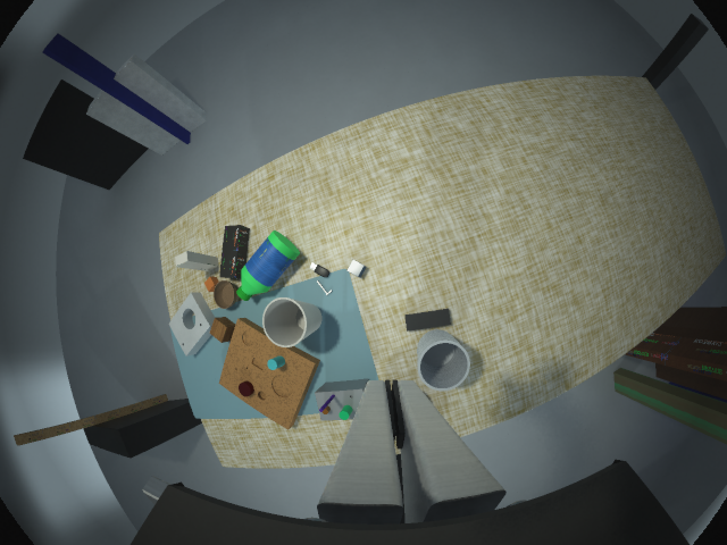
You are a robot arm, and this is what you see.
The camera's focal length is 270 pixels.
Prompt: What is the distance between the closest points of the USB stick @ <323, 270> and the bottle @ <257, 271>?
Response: around 28 mm

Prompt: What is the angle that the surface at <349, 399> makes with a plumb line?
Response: around 89 deg

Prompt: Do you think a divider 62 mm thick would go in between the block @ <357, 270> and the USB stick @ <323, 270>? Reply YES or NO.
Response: NO

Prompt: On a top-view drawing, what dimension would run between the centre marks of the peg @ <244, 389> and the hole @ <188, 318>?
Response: around 210 mm

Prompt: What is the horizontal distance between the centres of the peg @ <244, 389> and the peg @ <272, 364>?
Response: around 106 mm

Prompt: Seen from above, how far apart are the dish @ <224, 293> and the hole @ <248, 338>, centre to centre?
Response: around 109 mm

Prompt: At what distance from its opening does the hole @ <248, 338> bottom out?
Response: around 3 mm

